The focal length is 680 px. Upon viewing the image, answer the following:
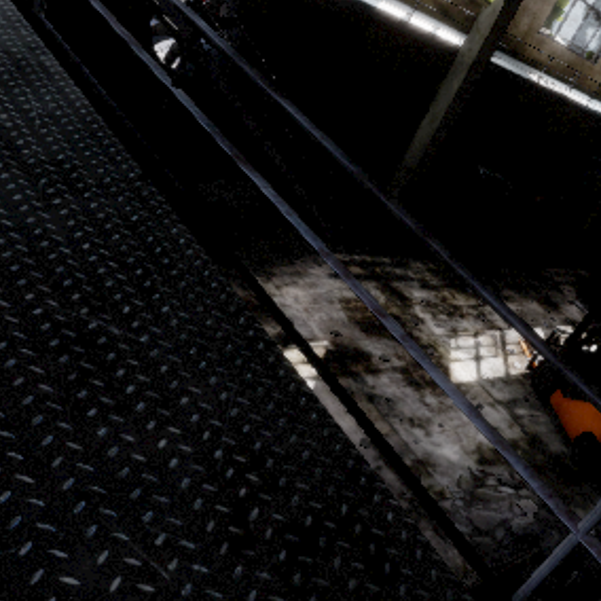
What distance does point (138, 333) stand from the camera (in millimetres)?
2060

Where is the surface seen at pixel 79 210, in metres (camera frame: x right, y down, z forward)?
(-0.73, -0.30, 2.49)

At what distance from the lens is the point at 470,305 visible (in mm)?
13916

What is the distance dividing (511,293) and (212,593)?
49.5 feet

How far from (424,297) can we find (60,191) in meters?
11.2

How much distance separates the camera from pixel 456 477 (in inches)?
350

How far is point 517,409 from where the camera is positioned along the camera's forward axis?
11097 millimetres

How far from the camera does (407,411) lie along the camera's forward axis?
973 centimetres

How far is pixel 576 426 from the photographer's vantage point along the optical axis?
10.5 m

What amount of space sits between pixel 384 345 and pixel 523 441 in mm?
2737

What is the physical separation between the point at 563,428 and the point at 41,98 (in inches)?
409

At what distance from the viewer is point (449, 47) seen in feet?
47.2

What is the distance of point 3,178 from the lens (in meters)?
2.46

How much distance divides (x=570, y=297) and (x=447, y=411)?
8.81 meters

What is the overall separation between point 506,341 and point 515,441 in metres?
3.36

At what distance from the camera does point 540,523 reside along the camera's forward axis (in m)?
8.06

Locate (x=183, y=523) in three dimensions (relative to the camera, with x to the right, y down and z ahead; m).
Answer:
(-0.25, 0.51, 1.56)

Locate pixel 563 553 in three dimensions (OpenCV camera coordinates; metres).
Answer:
(0.60, 0.57, 1.43)
